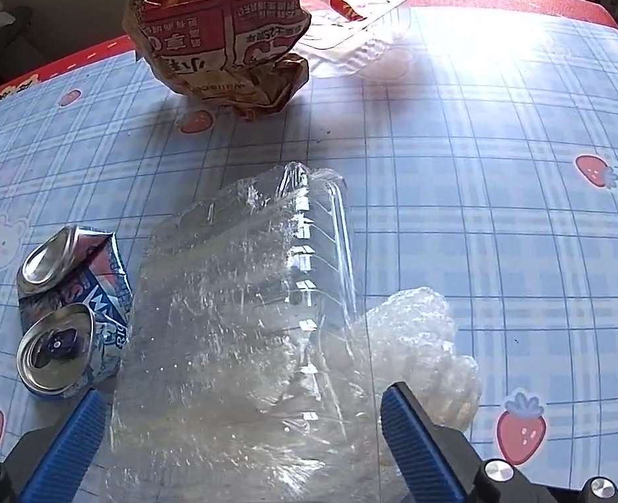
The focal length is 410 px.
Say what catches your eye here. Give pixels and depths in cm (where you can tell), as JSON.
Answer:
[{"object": "blue checked tablecloth", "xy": [541, 235], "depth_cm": 18.9}, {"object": "clear clamshell tray", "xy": [355, 8]}, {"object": "flattened blue drink can", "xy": [73, 315], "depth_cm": 18.4}, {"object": "crumpled snack bag", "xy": [222, 42], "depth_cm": 16.8}, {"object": "crushed clear plastic container", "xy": [242, 401]}]

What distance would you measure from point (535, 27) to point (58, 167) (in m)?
0.422

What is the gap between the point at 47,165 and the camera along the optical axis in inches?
11.49

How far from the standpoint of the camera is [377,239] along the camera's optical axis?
204 millimetres

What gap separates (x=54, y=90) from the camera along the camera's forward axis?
35.9cm

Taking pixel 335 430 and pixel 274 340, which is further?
pixel 274 340

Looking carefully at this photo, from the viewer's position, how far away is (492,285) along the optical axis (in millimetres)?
182

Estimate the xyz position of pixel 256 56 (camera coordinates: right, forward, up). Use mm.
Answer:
(-23, 190, 99)

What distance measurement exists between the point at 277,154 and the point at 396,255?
0.320 feet

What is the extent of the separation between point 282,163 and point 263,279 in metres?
0.095

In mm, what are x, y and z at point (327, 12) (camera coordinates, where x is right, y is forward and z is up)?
(19, 254, 167)

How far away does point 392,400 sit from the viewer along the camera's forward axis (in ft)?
0.356

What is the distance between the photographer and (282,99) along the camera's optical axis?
232mm

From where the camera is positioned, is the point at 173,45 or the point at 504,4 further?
the point at 504,4

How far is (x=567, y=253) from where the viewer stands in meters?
0.181

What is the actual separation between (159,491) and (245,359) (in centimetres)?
6.2

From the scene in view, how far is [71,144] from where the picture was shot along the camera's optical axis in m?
0.298

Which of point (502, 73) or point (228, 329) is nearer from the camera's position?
point (228, 329)
